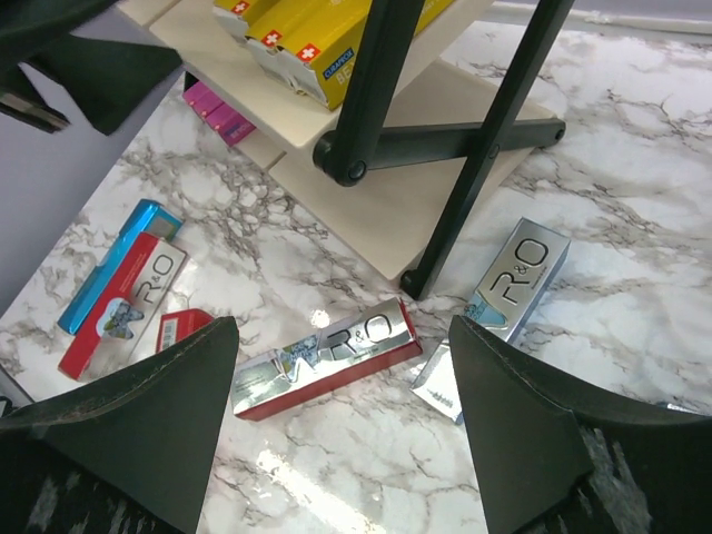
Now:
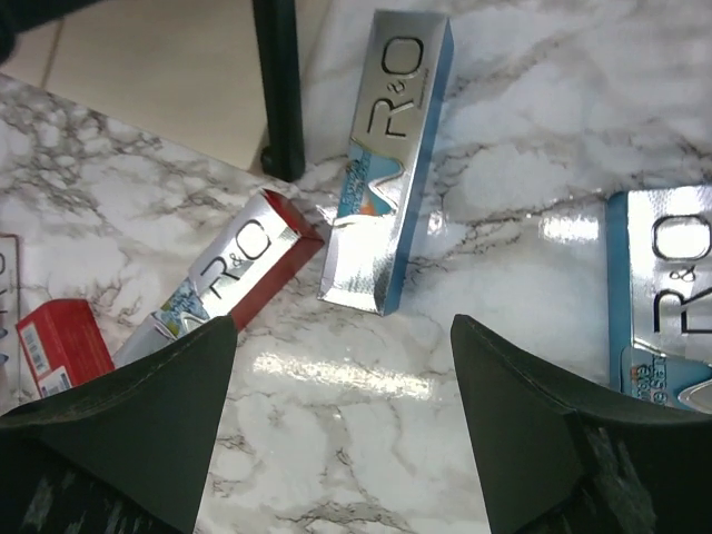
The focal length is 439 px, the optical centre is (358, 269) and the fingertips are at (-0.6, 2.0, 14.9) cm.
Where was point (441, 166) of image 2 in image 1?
[530, 333]
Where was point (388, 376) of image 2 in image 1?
[433, 476]
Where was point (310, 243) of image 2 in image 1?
[415, 348]
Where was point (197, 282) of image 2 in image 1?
[321, 341]
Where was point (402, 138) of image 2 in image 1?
[513, 303]
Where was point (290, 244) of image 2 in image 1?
[403, 343]
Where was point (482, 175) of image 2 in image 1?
[559, 351]
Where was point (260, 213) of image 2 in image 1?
[391, 312]
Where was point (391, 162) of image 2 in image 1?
[499, 316]
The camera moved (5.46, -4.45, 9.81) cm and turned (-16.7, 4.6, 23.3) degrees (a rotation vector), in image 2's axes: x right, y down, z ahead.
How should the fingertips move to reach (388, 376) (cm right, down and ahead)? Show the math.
Match in image 1: (433, 476)
Lens distortion: small
Without the rotation = (433, 476) rotated by (16.7, -4.6, -23.3) degrees = (438, 302)
Shift in y = 302 − 376 = -74 px
Pixels from centre = 302 − 269 = 33 px
Depth = (focal length × move down − pixels from centre × move ahead) ÷ shift = (439 × (-4.45) − 33 × 9.81) ÷ (-74) = (-1953.55 − 323.73) ÷ (-74) = -2277.28 ÷ (-74) = 30.8 cm
Right of the camera = (x − centre x) × depth ÷ focal length = (388 − 358) × 30.8 ÷ 439 = 2.1 cm
Down from the camera = (y − centre y) × depth ÷ focal length = (376 − 269) × 30.8 ÷ 439 = 7.5 cm
Offset = (right, down, depth) − fingertips = (2.1, 7.5, 30.8) − (-0.6, 2.0, 14.9) = (2.7, 5.5, 15.9) cm
Is that point where the fingertips would close? no
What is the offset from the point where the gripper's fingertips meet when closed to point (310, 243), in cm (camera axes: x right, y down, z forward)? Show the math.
Match in image 1: (415, 348)
Lens distortion: small
Without the rotation = (415, 348) rotated by (16.7, -4.6, -23.3) degrees = (381, 201)
Shift in x = 381 − 310 = 71 px
Pixels from centre = 381 − 358 = 23 px
Depth = (focal length × move right − pixels from centre × move ahead) ÷ shift = (439 × 5.46 − 23 × 9.81) ÷ 71 = (2396.94 − 225.63) ÷ 71 = 2171.31 ÷ 71 = 30.6 cm
Right of the camera = (x − centre x) × depth ÷ focal length = (310 − 358) × 30.6 ÷ 439 = -3.3 cm
Down from the camera = (y − centre y) × depth ÷ focal length = (243 − 269) × 30.6 ÷ 439 = -1.8 cm
Offset = (right, down, depth) − fingertips = (-3.3, -1.8, 30.6) − (-0.6, 2.0, 14.9) = (-2.7, -3.8, 15.7) cm
Is that point where the fingertips would close? no
